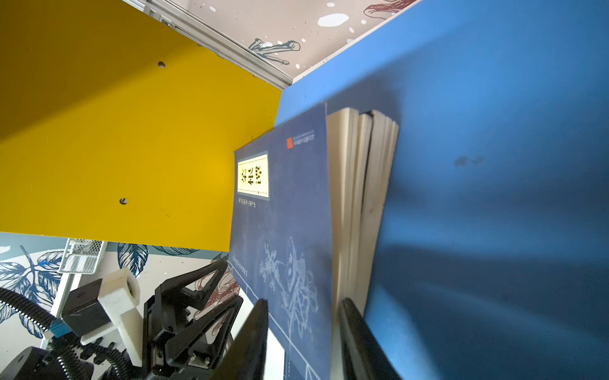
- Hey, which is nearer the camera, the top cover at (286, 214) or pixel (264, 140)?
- the top cover at (286, 214)
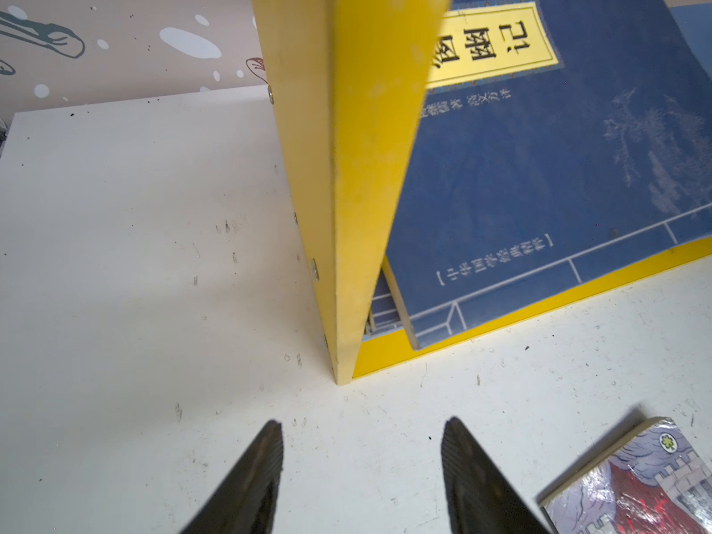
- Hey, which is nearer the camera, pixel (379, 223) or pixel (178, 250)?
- pixel (379, 223)
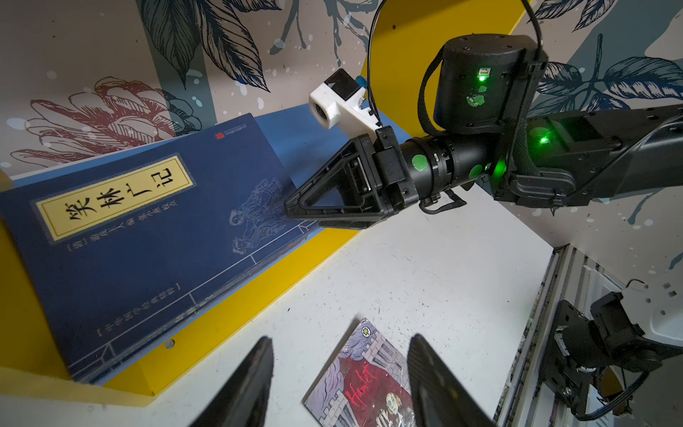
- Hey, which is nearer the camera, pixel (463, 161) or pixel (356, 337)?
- pixel (463, 161)
